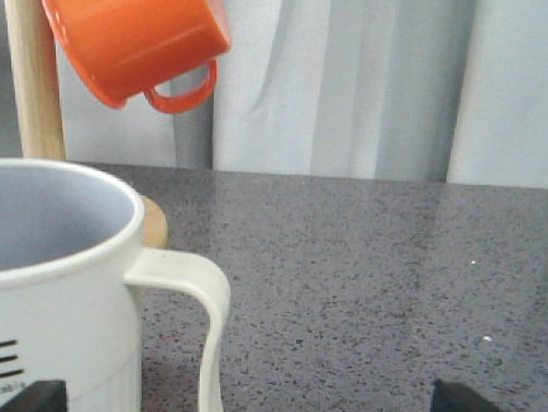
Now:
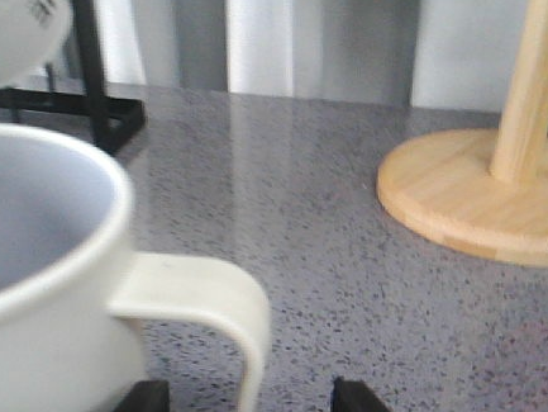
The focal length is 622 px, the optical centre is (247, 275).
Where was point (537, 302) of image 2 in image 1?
hidden
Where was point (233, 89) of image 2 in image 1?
out of view
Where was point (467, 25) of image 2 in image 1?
[78, 84]
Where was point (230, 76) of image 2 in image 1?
out of view
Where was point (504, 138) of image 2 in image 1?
hidden
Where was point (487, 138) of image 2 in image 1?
hidden
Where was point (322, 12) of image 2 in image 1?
out of view
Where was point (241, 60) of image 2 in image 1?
out of view
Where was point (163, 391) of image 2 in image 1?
on the gripper
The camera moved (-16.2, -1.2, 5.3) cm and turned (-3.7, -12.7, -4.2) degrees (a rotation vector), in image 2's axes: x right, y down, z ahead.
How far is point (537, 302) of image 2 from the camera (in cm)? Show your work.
Same point in image 1: hidden, so can't triangulate
Depth ≈ 25.5 cm
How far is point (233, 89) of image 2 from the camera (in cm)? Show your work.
Same point in image 1: out of view, so can't triangulate
Depth ≈ 48.7 cm
